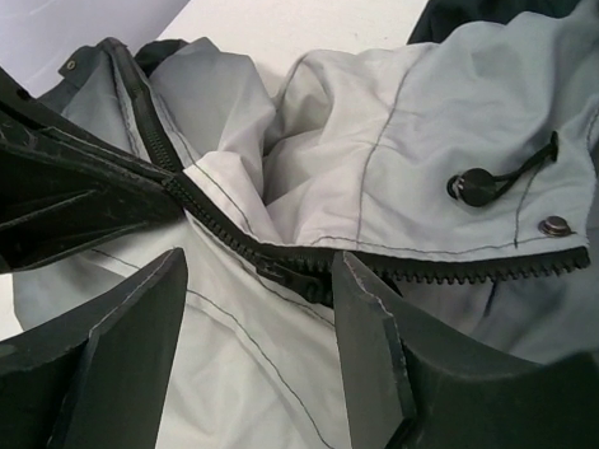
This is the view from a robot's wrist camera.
i need the depth for point <355, 359> -> 4.3 inches
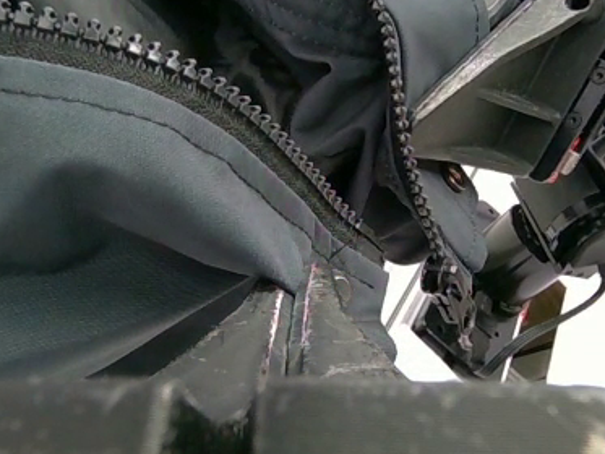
i need the depth for point <519, 31> -> 7.6 inches
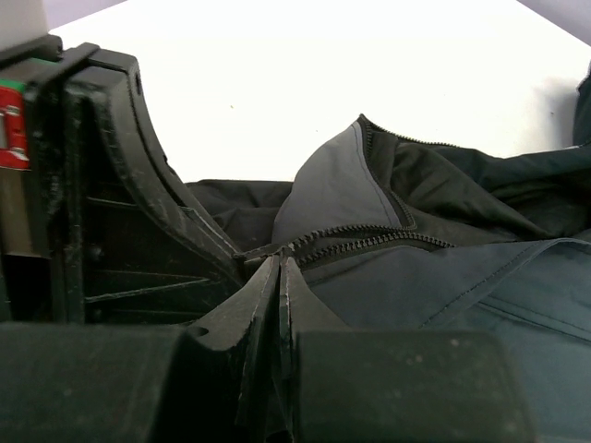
i need the depth for point <254, 109> -> 17.0 inches
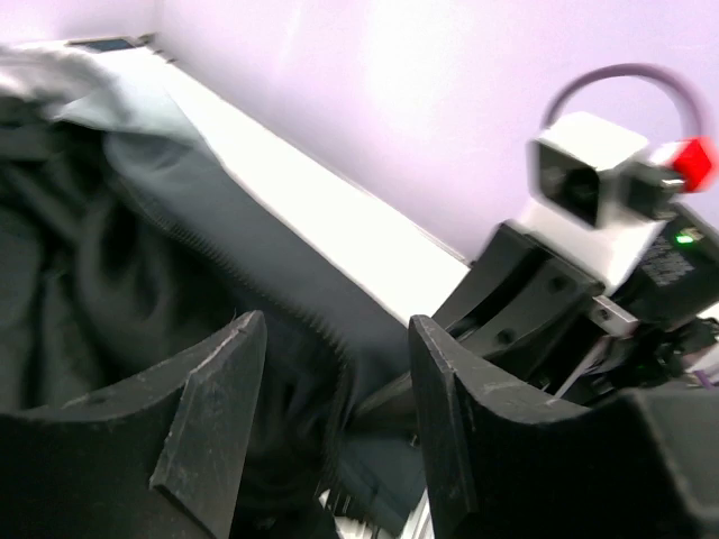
i need the depth for point <609, 340> -> 8.1 inches
